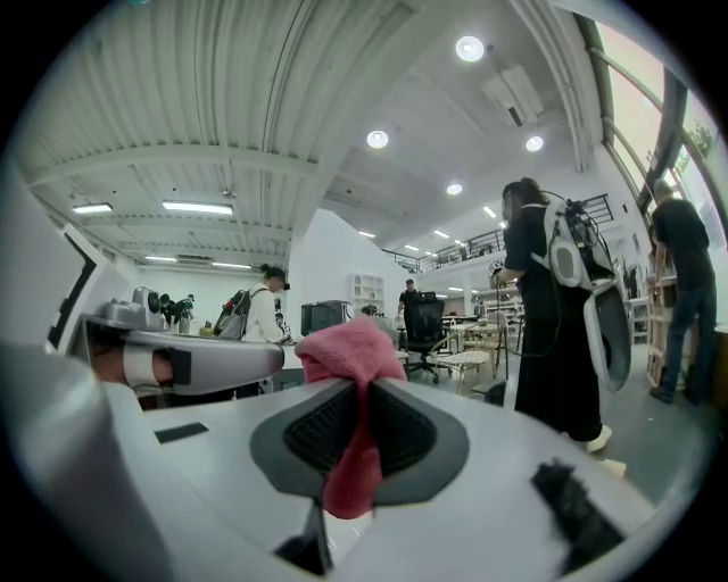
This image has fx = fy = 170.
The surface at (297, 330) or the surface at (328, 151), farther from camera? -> the surface at (297, 330)
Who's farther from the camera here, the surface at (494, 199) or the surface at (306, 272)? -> the surface at (494, 199)
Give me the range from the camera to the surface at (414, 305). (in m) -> 2.45 metres
